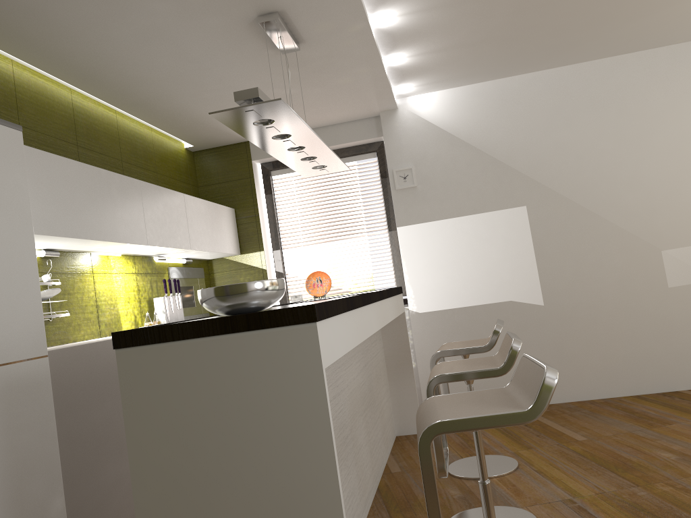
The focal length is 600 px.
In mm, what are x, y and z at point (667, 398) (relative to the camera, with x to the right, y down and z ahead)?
(2460, 1066, 4578)

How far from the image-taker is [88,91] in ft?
12.6

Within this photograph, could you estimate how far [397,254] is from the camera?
17.9 feet

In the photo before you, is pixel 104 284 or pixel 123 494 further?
pixel 104 284

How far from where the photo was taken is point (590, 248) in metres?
4.90

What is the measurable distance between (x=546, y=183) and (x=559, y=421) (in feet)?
6.30

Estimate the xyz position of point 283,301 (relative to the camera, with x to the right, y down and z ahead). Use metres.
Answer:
(-0.58, 0.40, 5.63)

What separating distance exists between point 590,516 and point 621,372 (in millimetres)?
2435

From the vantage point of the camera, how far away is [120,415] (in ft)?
10.0

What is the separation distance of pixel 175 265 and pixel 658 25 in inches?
163

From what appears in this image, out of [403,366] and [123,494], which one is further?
[403,366]

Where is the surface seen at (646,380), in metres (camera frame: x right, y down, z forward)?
(2.41, 0.98, 4.80)

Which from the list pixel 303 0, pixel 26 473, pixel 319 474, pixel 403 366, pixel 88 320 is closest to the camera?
pixel 319 474

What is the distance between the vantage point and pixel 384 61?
4293 mm

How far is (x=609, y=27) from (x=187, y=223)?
3383mm

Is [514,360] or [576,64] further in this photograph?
[576,64]

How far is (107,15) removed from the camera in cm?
295

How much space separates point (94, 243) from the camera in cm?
340

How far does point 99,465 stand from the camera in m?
2.83

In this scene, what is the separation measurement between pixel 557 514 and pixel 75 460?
2198 millimetres

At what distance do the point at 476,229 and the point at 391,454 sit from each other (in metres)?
2.02

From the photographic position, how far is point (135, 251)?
13.4 ft

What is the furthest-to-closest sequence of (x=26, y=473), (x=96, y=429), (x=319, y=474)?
(x=96, y=429) → (x=26, y=473) → (x=319, y=474)
